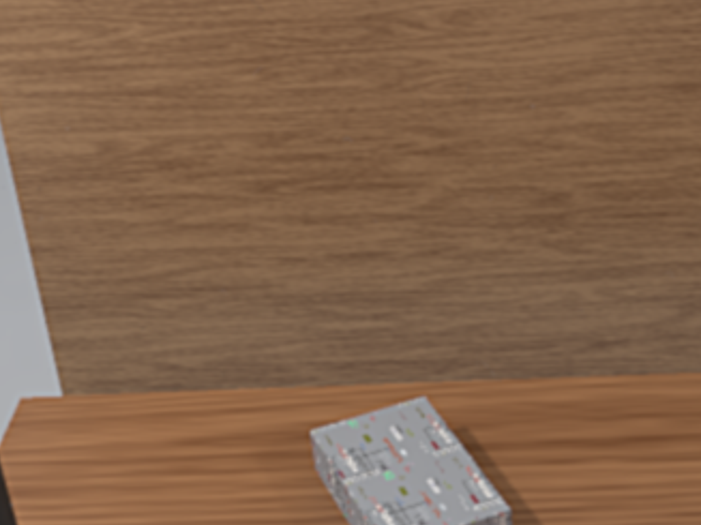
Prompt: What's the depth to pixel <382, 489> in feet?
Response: 4.3

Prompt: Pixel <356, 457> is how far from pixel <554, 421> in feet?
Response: 0.6

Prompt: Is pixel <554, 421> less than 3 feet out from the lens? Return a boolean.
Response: false

